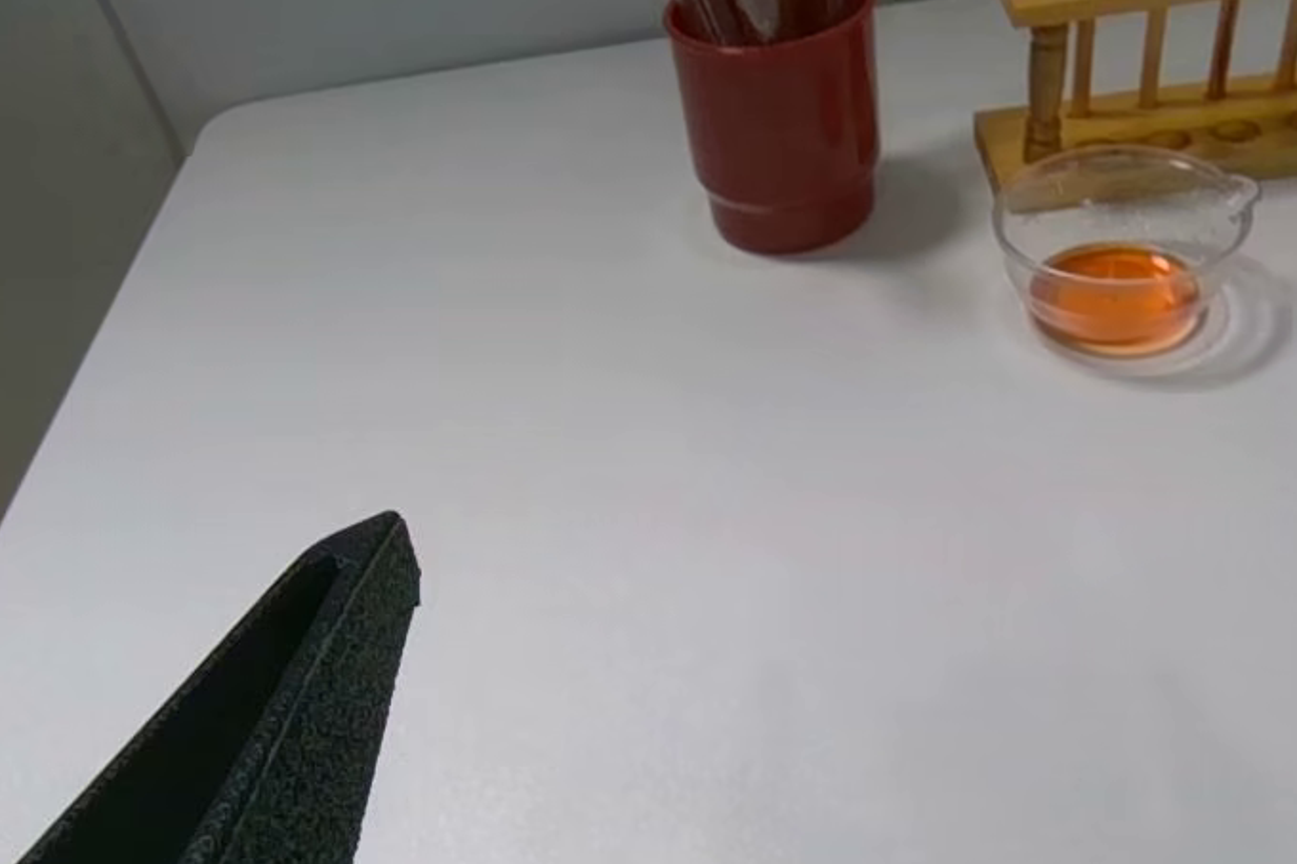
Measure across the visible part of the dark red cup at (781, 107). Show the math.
True size ~ 7.3 cm
Edge pixels: (687, 124), (873, 91)
Apparent size = sqrt((873 - 687)**2 + (124 - 91)**2) = 189 px
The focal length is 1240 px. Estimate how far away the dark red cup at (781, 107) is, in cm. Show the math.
Depth = focal length * true size / apparent size = 1240 * 7.3 / 189 = 47.9 cm
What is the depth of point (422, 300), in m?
0.511
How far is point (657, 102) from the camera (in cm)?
60.0
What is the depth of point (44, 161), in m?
0.695
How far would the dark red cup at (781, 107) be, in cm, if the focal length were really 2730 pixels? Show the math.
Depth = focal length * true size / apparent size = 2730 * 7.3 / 189 = 105.4 cm
